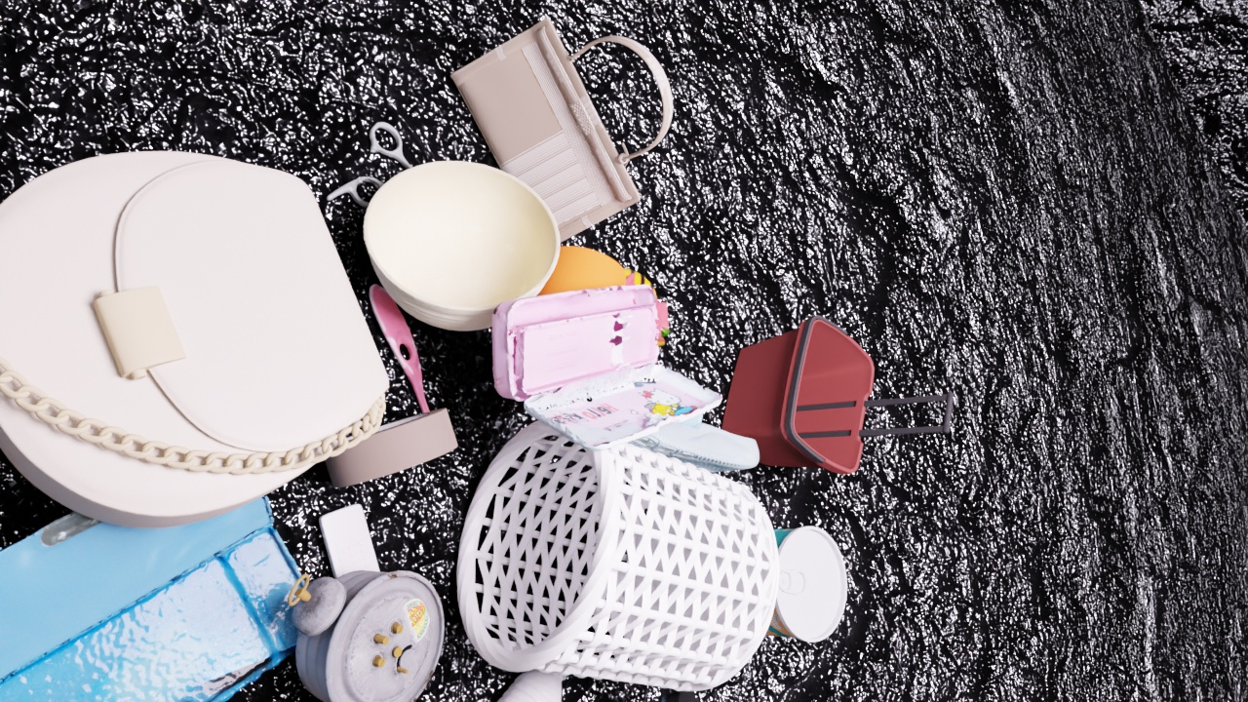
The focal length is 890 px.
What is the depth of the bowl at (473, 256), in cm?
72.2
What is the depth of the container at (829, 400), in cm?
92.1
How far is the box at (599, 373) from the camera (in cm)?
69.9
